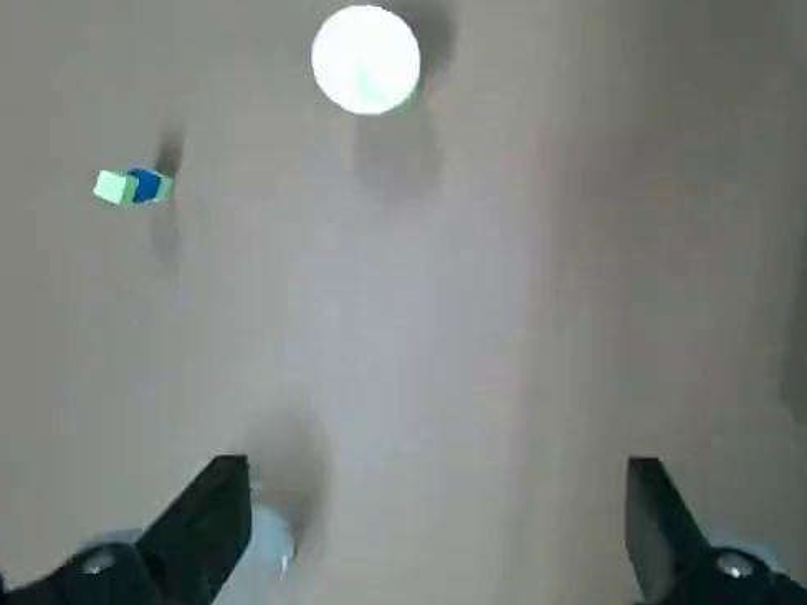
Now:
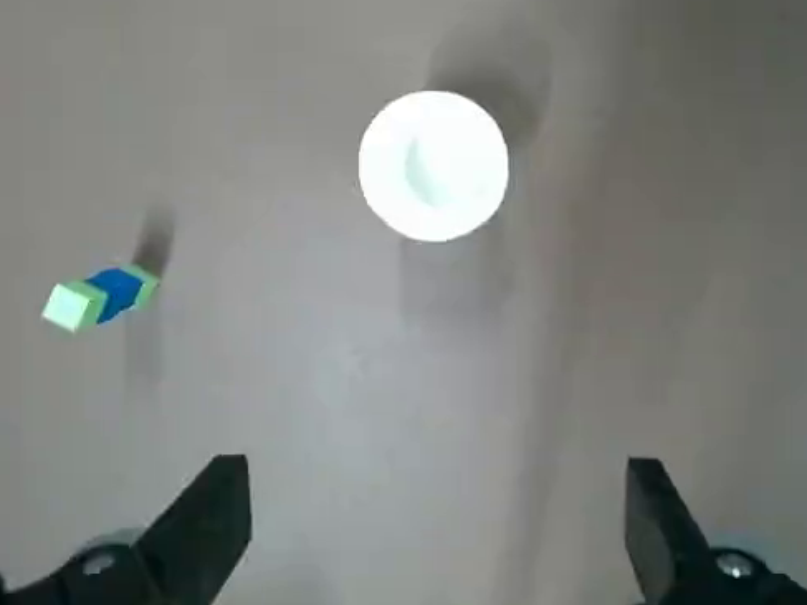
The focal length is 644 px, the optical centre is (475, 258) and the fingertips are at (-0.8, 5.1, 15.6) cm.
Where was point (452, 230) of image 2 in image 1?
[383, 105]
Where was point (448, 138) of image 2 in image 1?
[375, 37]
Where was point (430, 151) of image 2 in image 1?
[363, 48]
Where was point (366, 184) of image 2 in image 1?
[319, 74]
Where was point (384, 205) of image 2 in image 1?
[333, 90]
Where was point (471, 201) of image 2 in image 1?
[395, 83]
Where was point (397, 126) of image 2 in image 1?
[338, 31]
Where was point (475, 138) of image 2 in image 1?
[393, 36]
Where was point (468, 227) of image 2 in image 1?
[396, 103]
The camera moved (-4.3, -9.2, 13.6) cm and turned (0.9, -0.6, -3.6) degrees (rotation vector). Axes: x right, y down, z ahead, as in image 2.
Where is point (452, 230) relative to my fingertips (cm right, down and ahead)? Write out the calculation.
Match in image 1: (383, 105)
Lens distortion: small
Corrected for the turn = (383, 105) rotated by (-0.9, 0.6, 3.6) degrees = (400, 111)
Shift in y = 111 - 230 = -119 px
Pixels from centre = 111 - 258 = -147 px
Depth = (focal length * move down - pixels from centre * move ahead) / shift = (644 * (-9.2) - (-147) * 13.6) / (-119) = (-5924.8 - (-1999.2)) / (-119) = -3925.6 / (-119) = 33.0 cm
Right of the camera = (x - centre x) * depth / focal length = (452 - 475) * 33.0 / 644 = -1.2 cm
Down from the camera = (y - centre y) * depth / focal length = (230 - 258) * 33.0 / 644 = -1.4 cm
From the fingertips = (right, down, depth) - fingertips = (-1.2, -1.4, 33.0) - (-0.8, 5.1, 15.6) = (-0.4, -6.5, 17.4) cm
Between the fingers? no
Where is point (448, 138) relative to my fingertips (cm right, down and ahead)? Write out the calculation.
Match in image 1: (375, 37)
Lens distortion: small
Corrected for the turn = (375, 37) rotated by (-0.9, 0.6, 3.6) degrees = (396, 43)
Shift in y = 43 - 138 = -95 px
Pixels from centre = 43 - 258 = -215 px
Depth = (focal length * move down - pixels from centre * move ahead) / shift = (644 * (-9.2) - (-215) * 13.6) / (-95) = (-5924.8 - (-2924)) / (-95) = -3000.8 / (-95) = 31.6 cm
Right of the camera = (x - centre x) * depth / focal length = (448 - 475) * 31.6 / 644 = -1.3 cm
Down from the camera = (y - centre y) * depth / focal length = (138 - 258) * 31.6 / 644 = -5.9 cm
From the fingertips = (right, down, depth) - fingertips = (-1.3, -5.9, 31.6) - (-0.8, 5.1, 15.6) = (-0.5, -11.0, 16.0) cm
Between the fingers? no
